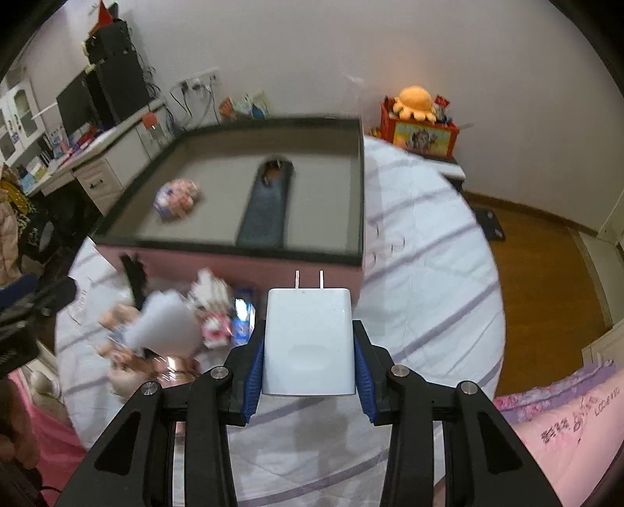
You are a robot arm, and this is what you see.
How far does the camera sit from the point at (238, 357)?
Its depth is about 8.7 cm.

Would the point at (479, 185) be more than 60 cm from the camera in this shot? Return a boolean.
True

Could you work out the distance between the point at (343, 96) and the point at (278, 412)?
About 113.9 cm apart.

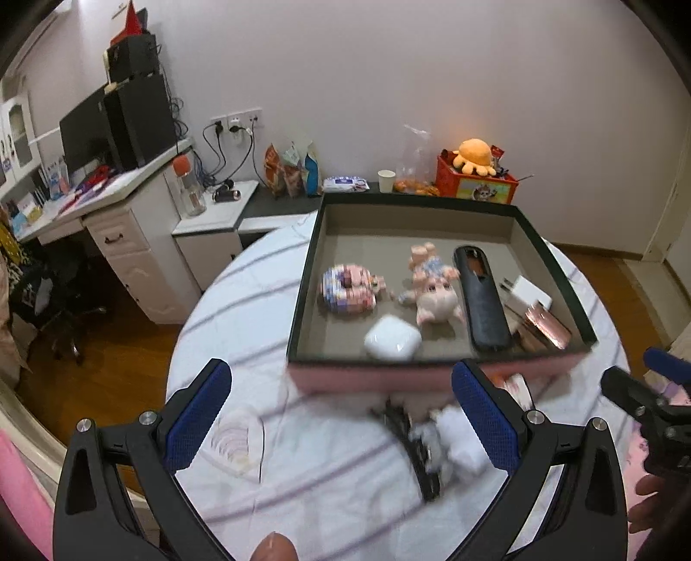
How far does the camera sit from the point at (167, 235)?
Its depth is about 89.7 cm.

Would the point at (534, 237) be more than 60 cm from the camera in this shot? Return a boolean.
False

Could you work out the distance between the point at (291, 171) and the point at (167, 235)?
About 57.4 cm apart.

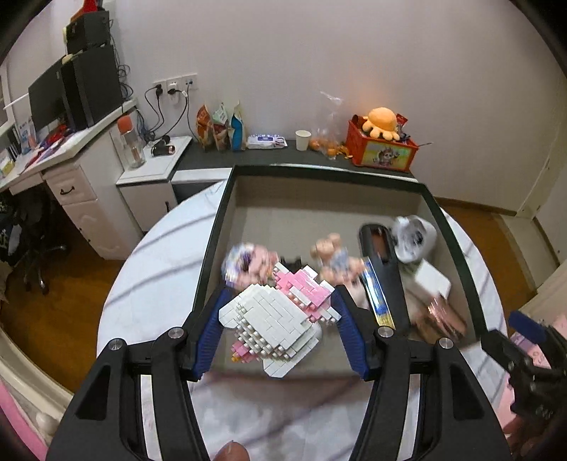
How far does the camera sit from the point at (268, 183)?
Its depth is about 28.3 cm.

Would the point at (337, 189) be more than 60 cm from the camera in this shot? Return a boolean.
False

Could you work out the distance between the point at (192, 337) and the point at (438, 224)?
About 30.2 cm apart.

